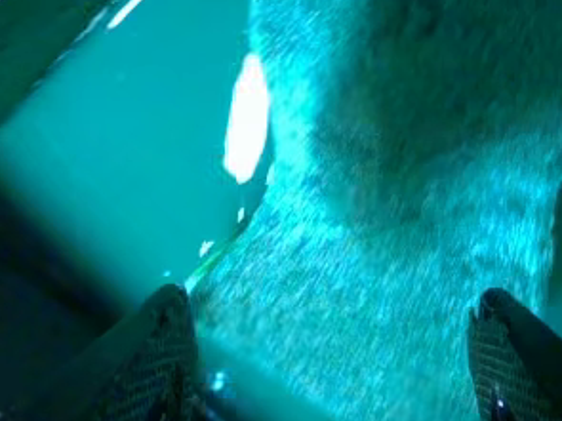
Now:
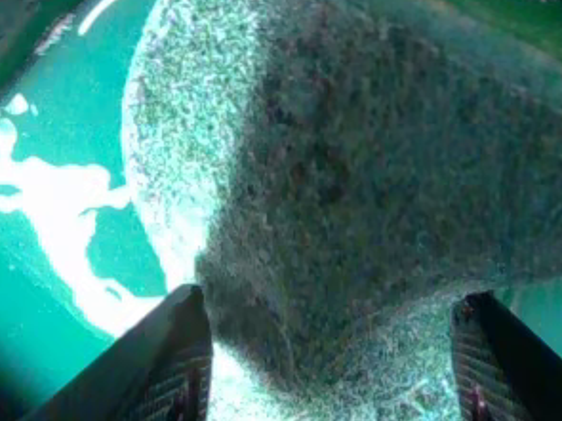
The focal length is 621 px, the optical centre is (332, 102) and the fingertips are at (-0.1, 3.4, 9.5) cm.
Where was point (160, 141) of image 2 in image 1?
out of view
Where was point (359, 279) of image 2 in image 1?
[443, 108]
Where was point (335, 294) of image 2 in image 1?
[422, 123]
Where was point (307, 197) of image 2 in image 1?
[407, 32]
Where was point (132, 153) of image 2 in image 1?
[259, 13]
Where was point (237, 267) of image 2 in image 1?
[340, 108]
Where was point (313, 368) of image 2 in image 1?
[393, 201]
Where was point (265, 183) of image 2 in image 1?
[373, 23]
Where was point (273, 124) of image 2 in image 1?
out of view
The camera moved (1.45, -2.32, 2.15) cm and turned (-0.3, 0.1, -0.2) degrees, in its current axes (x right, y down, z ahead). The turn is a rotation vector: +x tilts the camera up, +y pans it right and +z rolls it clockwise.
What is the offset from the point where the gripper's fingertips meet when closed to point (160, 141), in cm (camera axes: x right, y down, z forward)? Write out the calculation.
Same point in image 1: out of view, so can't triangulate
Depth: about 8.2 cm
Right of the camera = (x - centre x) * depth / focal length = (160 - 332) * 8.2 / 621 = -2.3 cm
Down from the camera = (y - centre y) * depth / focal length = (141 - 102) * 8.2 / 621 = 0.5 cm
Offset = (right, down, depth) - fingertips = (-2.3, 0.5, 8.2) - (-0.1, 3.4, 9.5) = (-2.2, -2.9, -1.3) cm
Between the fingers? no
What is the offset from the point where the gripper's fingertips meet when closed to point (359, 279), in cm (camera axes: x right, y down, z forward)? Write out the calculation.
Same point in image 1: (443, 108)
Lens distortion: small
Corrected for the turn = (443, 108) rotated by (0.3, -0.1, 0.2) degrees = (442, 105)
Shift in y = 105 - 279 = -174 px
Pixels from centre = 105 - 102 = 3 px
Depth = (focal length * move down - pixels from centre * move ahead) / shift = (621 * (-2.32) - 3 * 2.15) / (-174) = (-1440.72 - 6.45) / (-174) = -1447.17 / (-174) = 8.3 cm
Right of the camera = (x - centre x) * depth / focal length = (359 - 332) * 8.3 / 621 = 0.4 cm
Down from the camera = (y - centre y) * depth / focal length = (279 - 102) * 8.3 / 621 = 2.4 cm
Offset = (right, down, depth) - fingertips = (0.4, 2.4, 8.3) - (-0.1, 3.4, 9.5) = (0.5, -1.0, -1.2) cm
Between the fingers? maybe
